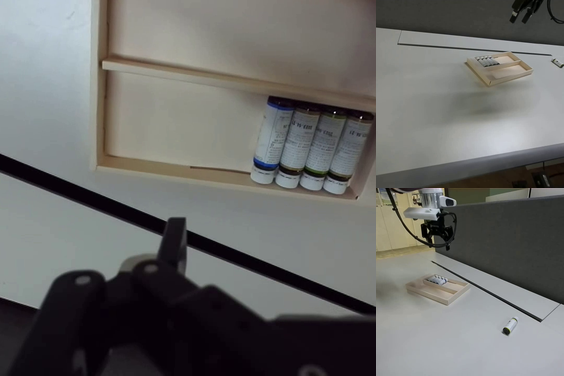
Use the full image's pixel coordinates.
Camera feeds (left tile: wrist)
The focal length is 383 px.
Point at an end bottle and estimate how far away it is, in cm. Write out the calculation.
Position in the image: (272, 136)
Opposite edges: (260, 183), (282, 98)
Span in pixels = sqrt((282 - 260)^2 + (183 - 98)^2) = 88 px
Physical span ≈ 8.0 cm
Depth = focal length * physical span / span in pixels = 383 * 8.0 / 88 = 34.8 cm
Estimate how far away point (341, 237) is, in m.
0.422
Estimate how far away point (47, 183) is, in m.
0.371
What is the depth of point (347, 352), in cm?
8.5
